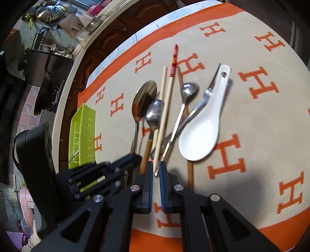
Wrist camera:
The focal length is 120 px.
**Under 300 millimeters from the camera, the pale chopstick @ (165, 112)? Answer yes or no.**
Yes

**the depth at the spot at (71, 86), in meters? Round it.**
The camera sees the spot at (71, 86) at a depth of 0.51 meters.

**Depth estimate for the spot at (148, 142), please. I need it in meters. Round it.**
From where the picture was taken, the spot at (148, 142) is about 0.18 meters away.

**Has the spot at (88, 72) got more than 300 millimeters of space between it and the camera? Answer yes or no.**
Yes

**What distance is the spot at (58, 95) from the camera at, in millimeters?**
The spot at (58, 95) appears at a camera distance of 568 millimeters.

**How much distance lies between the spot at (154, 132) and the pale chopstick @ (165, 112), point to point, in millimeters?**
Between the spot at (154, 132) and the pale chopstick @ (165, 112), the distance is 33 millimeters.

